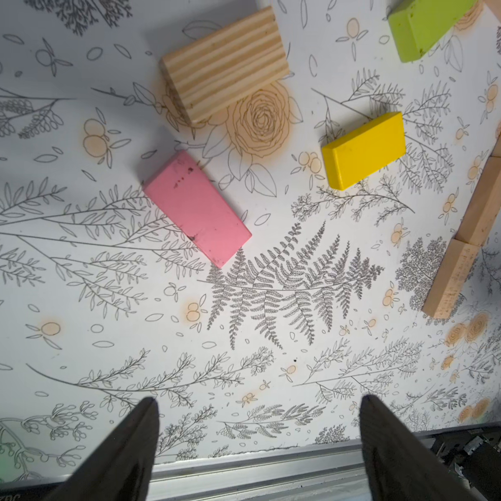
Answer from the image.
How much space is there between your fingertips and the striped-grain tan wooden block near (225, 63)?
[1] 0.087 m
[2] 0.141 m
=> 2
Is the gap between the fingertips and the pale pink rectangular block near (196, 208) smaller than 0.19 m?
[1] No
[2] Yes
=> 2
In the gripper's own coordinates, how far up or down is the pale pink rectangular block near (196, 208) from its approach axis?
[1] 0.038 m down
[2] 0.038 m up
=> 2
